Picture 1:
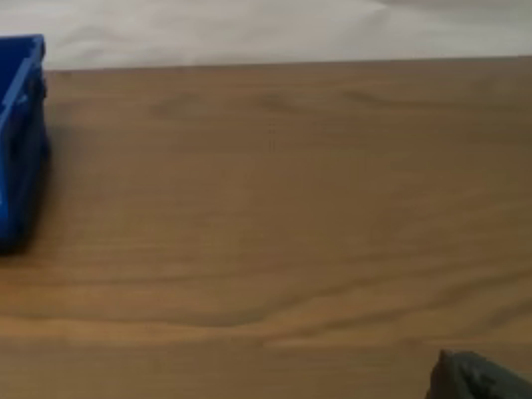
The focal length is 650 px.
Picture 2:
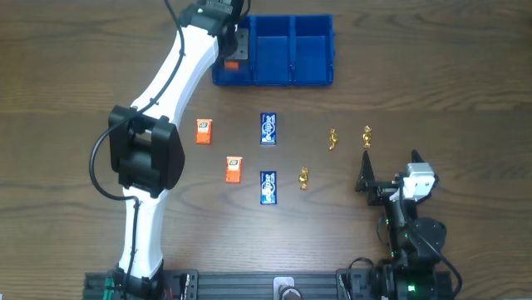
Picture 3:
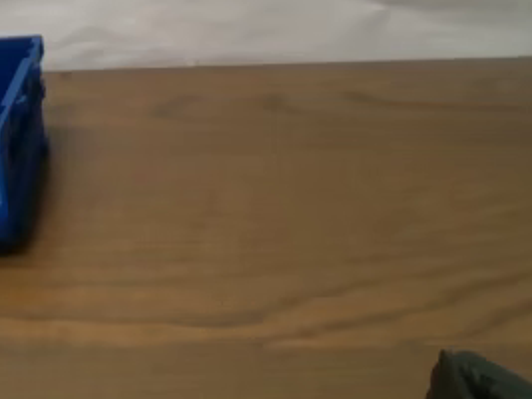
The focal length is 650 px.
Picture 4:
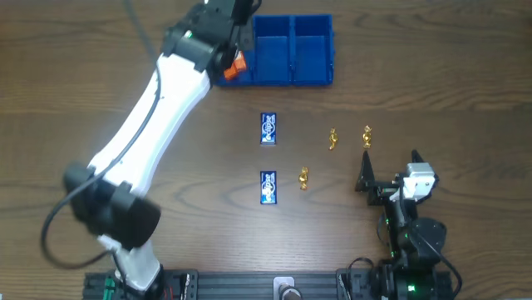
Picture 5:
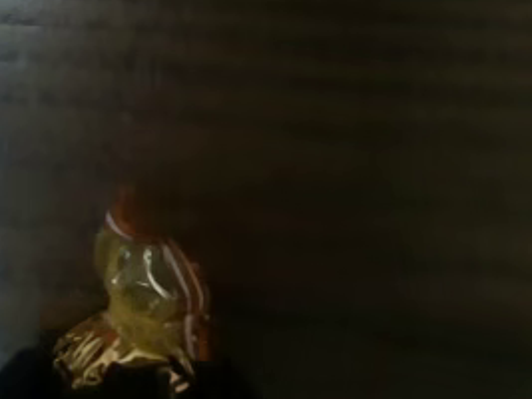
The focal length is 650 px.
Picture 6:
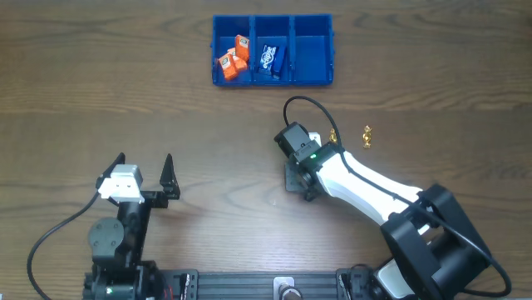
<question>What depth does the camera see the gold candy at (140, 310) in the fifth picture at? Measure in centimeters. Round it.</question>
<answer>9</answer>
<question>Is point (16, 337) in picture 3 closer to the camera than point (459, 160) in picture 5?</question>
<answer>No.</answer>
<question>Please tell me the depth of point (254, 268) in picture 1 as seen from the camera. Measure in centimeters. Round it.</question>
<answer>38</answer>
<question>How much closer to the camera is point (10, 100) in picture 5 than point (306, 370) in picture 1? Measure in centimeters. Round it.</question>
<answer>24</answer>
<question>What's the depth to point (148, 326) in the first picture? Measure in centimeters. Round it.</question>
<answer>34</answer>
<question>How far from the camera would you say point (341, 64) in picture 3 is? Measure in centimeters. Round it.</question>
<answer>63</answer>
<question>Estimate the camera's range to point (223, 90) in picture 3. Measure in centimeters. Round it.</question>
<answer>57</answer>
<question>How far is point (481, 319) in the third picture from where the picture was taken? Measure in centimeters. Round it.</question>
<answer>36</answer>
